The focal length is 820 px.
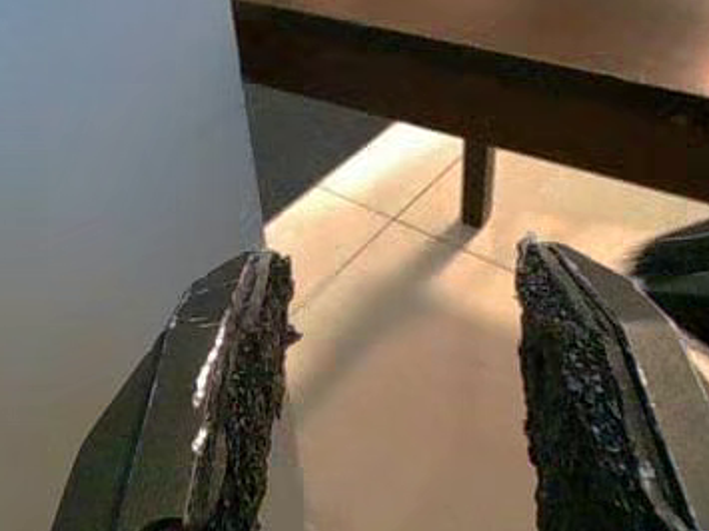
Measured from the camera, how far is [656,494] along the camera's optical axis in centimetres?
7.3

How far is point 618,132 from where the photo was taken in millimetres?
431

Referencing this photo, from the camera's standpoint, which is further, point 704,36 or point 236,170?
point 236,170

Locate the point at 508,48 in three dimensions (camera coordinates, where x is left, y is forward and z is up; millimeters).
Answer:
(-84, 437, 118)

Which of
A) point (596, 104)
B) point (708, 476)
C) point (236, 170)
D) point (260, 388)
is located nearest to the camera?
point (708, 476)

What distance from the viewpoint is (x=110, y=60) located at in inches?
16.76

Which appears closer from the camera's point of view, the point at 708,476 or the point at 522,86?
the point at 708,476

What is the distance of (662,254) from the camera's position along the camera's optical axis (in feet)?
0.500

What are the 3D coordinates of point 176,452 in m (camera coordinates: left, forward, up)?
(0.016, 0.075, -0.017)

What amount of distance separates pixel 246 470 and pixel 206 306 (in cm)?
1.9

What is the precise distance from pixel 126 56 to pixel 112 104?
2.8 cm

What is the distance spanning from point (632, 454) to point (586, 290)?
23 mm

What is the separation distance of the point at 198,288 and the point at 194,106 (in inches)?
16.12

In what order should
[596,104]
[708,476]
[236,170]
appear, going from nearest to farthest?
1. [708,476]
2. [596,104]
3. [236,170]

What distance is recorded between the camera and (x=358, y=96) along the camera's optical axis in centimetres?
50.5

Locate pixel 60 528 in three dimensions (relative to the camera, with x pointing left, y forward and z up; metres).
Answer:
(0.026, 0.072, -0.023)

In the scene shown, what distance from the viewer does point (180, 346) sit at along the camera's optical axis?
0.087 m

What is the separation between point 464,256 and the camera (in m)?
1.272

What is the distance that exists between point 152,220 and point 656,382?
448 millimetres

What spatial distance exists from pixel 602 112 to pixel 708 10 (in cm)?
9.8

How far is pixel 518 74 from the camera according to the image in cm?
43.8

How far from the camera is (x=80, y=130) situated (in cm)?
42.8
